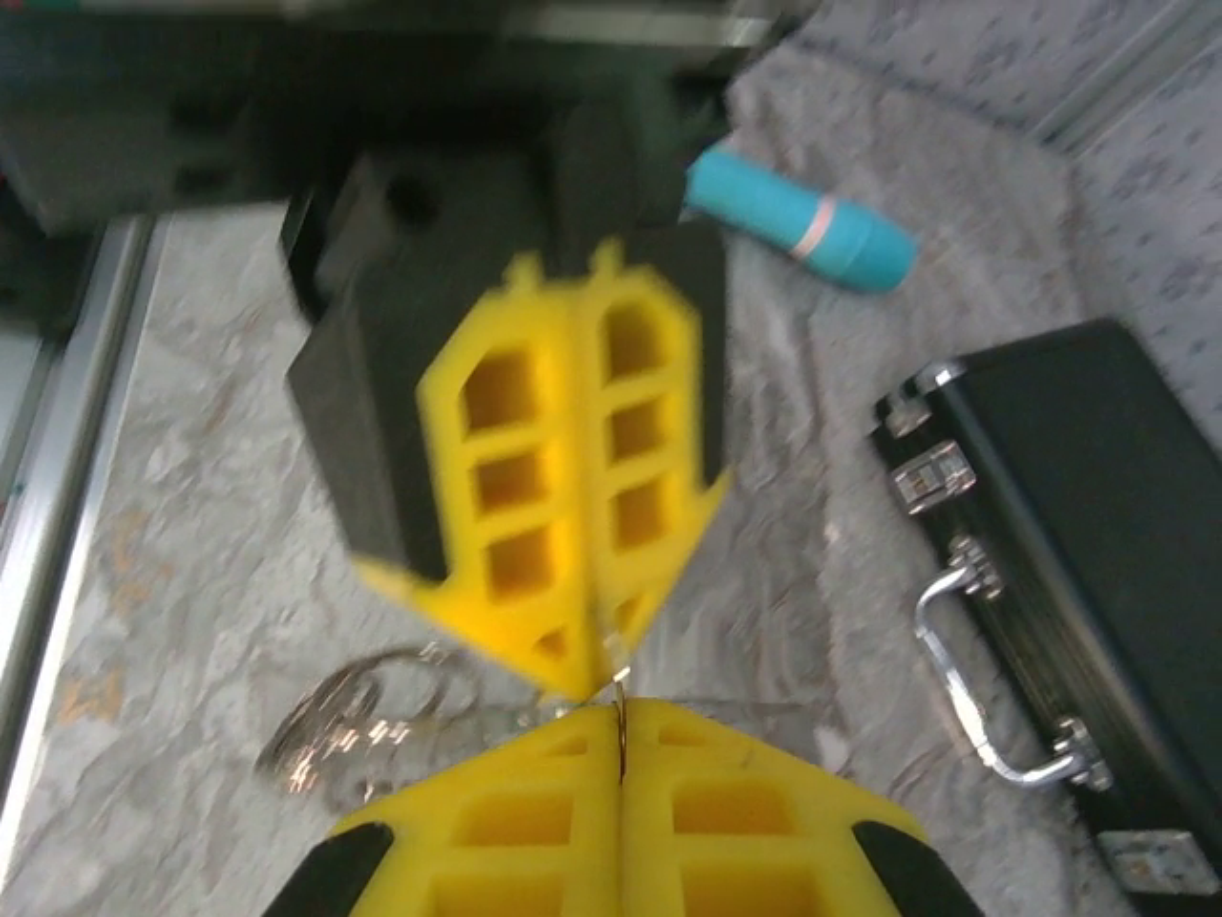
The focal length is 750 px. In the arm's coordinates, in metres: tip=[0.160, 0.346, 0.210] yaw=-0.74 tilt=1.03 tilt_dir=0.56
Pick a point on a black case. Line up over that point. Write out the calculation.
Black case: pixel (1054, 472)
Where the gripper would land: (384, 836)
Error right in the image ≈ 0.294 m
Error up in the image ≈ 0.161 m
Image right, in the arm's axes = (cos(yaw), sin(yaw)) = (cos(-0.74), sin(-0.74)) = (0.738, -0.674)
Image up, in the arm's axes = (-sin(yaw), cos(yaw)) = (0.674, 0.738)
Move = error right × image right + error up × image up = 0.294 × (0.738, -0.674) + 0.161 × (0.674, 0.738) = (0.325, -0.079) m
Goal = tip + move = (0.160, 0.346) + (0.325, -0.079) = (0.485, 0.267) m
Length of the move = √(0.325² + (-0.079)²) = 0.334 m
Lined up before moving (within 0.02 m)? 0.334 ≥ 0.02, so no
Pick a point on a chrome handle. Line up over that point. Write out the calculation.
Chrome handle: pixel (1075, 763)
Where the gripper would land: (384, 836)
Error right in the image ≈ 0.302 m
Error up in the image ≈ 0.032 m
Image right, in the arm's axes = (cos(yaw), sin(yaw)) = (cos(-0.74), sin(-0.74)) = (0.738, -0.674)
Image up, in the arm's axes = (-sin(yaw), cos(yaw)) = (0.674, 0.738)
Move = error right × image right + error up × image up = 0.302 × (0.738, -0.674) + 0.032 × (0.674, 0.738) = (0.244, -0.180) m
Goal = tip + move = (0.160, 0.346) + (0.244, -0.180) = (0.404, 0.166) m
Length of the move = √(0.244² + (-0.180)²) = 0.303 m
Lined up before moving (within 0.02 m)? 0.303 ≥ 0.02, so no
